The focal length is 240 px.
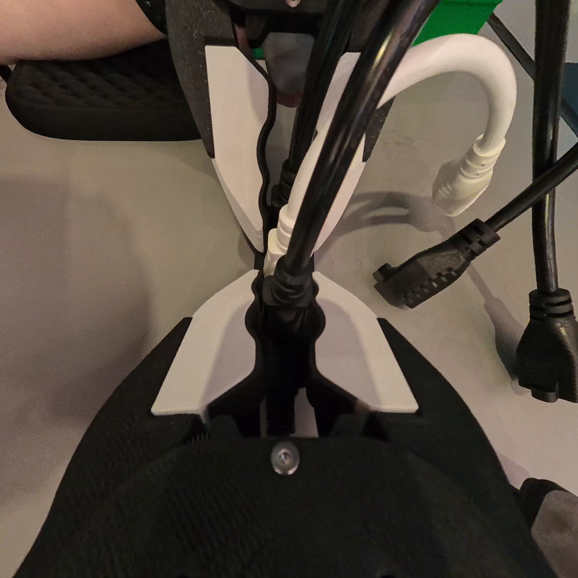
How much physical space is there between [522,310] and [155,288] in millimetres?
269

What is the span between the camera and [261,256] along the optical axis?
17.7cm

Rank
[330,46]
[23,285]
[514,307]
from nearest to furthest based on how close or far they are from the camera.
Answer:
[330,46], [23,285], [514,307]

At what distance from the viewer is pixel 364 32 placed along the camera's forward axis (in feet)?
0.317

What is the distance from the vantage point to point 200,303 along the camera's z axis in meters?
0.163

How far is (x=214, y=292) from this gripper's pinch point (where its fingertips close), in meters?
0.056

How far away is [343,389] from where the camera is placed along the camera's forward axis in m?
0.068

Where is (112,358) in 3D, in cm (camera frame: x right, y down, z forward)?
(-10.6, 4.2, 14.6)

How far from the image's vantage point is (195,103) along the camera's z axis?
4.20 inches

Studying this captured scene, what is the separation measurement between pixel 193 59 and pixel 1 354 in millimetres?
188

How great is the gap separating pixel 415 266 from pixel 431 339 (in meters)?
0.057

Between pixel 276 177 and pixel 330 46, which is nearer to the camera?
pixel 330 46

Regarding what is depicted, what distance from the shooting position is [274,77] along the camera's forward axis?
12.7 cm

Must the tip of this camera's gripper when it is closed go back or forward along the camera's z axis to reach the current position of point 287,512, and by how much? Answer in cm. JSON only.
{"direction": "back", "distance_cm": 10.2}

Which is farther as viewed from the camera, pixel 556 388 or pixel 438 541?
pixel 556 388

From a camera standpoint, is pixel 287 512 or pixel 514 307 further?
pixel 514 307

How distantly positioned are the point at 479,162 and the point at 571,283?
6.67 inches

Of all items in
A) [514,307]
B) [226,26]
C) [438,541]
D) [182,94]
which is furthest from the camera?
[182,94]

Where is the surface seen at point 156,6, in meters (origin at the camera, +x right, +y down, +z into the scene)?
(-0.093, -0.197, 0.169)

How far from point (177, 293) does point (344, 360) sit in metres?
0.129

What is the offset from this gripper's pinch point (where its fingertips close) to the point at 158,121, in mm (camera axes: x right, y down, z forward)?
(-107, -133, 55)

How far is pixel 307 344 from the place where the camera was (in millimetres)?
126

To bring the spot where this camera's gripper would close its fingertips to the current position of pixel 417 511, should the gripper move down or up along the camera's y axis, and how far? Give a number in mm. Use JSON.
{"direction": "down", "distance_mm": 46}

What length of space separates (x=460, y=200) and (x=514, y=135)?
22.4cm

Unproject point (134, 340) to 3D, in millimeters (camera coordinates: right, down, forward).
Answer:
(-96, 32, 150)

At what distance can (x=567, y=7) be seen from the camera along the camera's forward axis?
0.071 metres

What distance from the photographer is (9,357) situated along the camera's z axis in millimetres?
140
